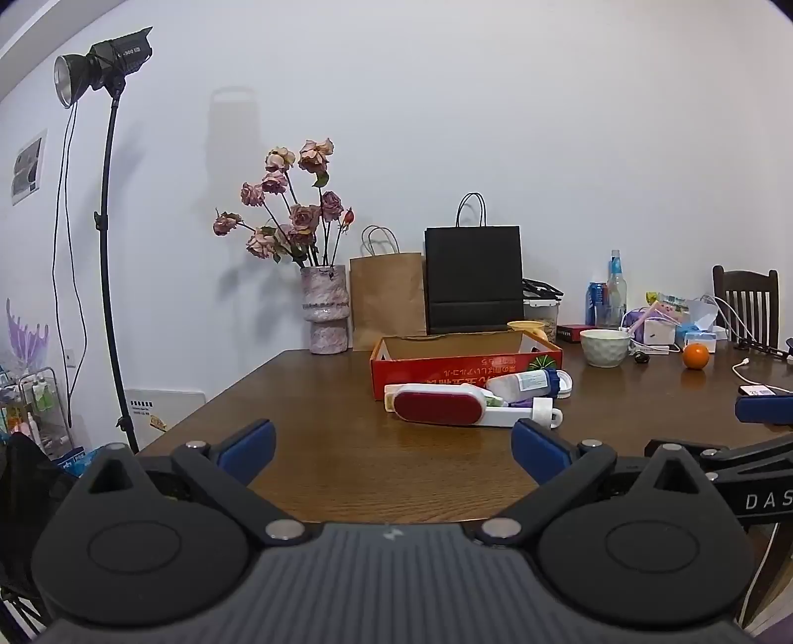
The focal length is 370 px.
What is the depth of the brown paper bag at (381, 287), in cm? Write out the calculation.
Physical size: about 20.8 cm
Opposite edges: (350, 289), (423, 285)
Size in pixels = sqrt((423 - 350)^2 + (289 - 285)^2) = 73 px
Distance = focal length * physical size / size in pixels = 370 * 20.8 / 73 = 105.4 cm
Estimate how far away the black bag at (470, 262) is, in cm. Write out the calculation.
Physical size: about 25.6 cm
Opposite edges: (426, 264), (521, 261)
Size in pixels = sqrt((521 - 426)^2 + (264 - 261)^2) = 95 px
Distance = focal length * physical size / size in pixels = 370 * 25.6 / 95 = 99.7 cm
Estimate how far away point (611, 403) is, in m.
0.517
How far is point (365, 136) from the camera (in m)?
1.008
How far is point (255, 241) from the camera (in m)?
0.858
